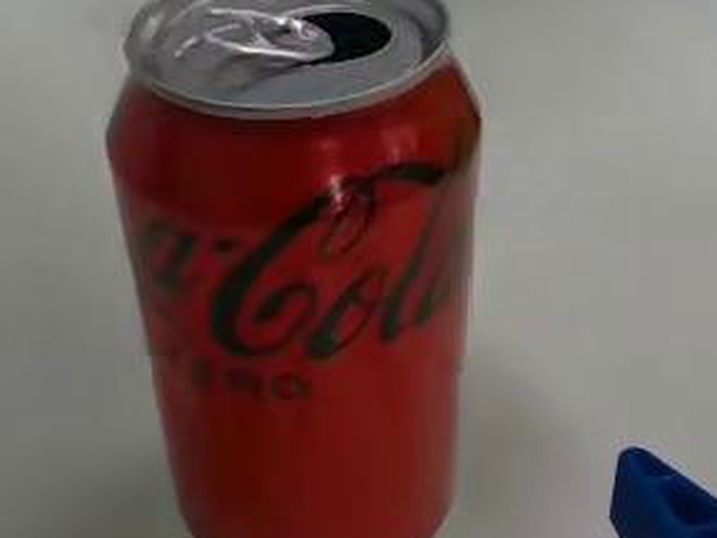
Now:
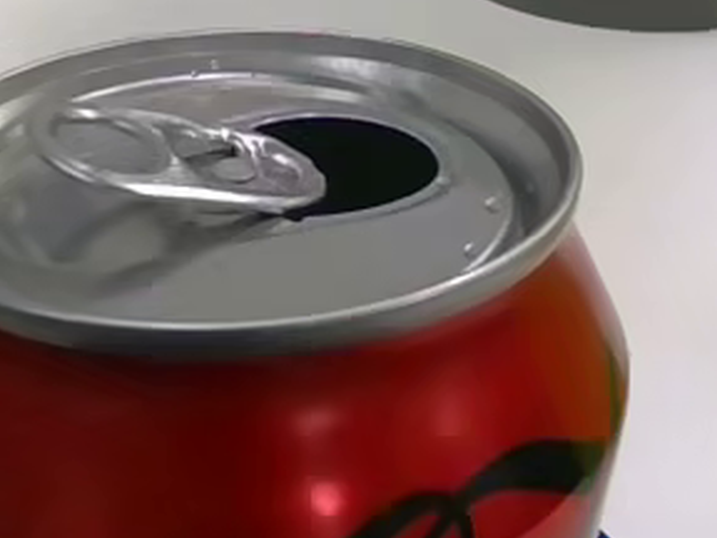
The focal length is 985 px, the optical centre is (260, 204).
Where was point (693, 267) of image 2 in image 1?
[616, 139]
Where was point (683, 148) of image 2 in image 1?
[617, 54]
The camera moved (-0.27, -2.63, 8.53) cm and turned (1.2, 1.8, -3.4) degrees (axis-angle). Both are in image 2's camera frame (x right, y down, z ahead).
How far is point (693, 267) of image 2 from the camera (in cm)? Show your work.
Same point in image 1: (616, 139)
Lens distortion: small
Without the rotation = (616, 139) rotated by (-1.2, -1.8, 3.4) degrees = (584, 180)
Disparity in x = 584 - 693 = -109 px
Pixels from centre = 584 - 260 = 324 px
Depth = (focal length × move right - pixels from centre × move ahead) / disparity = (985 × (-0.27) - 324 × 8.53) / (-109) = (-265.95 - 2763.72) / (-109) = -3029.67 / (-109) = 27.8 cm
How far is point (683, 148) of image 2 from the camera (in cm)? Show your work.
Same point in image 1: (617, 54)
Lens distortion: small
Without the rotation = (617, 54) rotated by (-1.2, -1.8, 3.4) degrees = (589, 97)
Disparity in x = 589 - 683 = -94 px
Pixels from centre = 589 - 260 = 329 px
Depth = (focal length × move right - pixels from centre × move ahead) / disparity = (985 × (-0.27) - 329 × 8.53) / (-94) = (-265.95 - 2806.37) / (-94) = -3072.32 / (-94) = 32.7 cm
